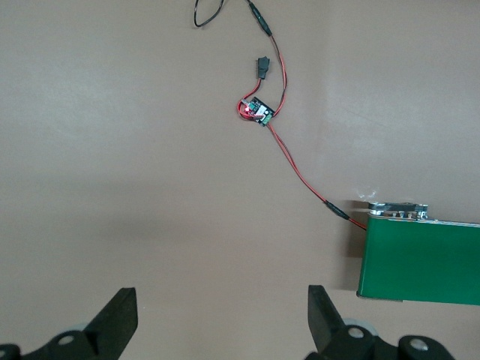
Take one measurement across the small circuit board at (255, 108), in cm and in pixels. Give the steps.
Real span ≈ 5.1 cm
Endpoints: (248, 103), (269, 119)
Span in pixels = sqrt((269 - 248)^2 + (119 - 103)^2) = 26 px
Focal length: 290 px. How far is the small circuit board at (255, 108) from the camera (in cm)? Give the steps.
Distance from the camera = focal length * real span / span in pixels = 290 * 5.1 / 26 = 56.9 cm
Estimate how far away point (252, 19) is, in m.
0.536
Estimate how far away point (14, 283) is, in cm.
59.1
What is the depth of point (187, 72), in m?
0.547
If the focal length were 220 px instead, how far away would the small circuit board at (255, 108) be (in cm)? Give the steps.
Distance from the camera = focal length * real span / span in pixels = 220 * 5.1 / 26 = 43.2 cm
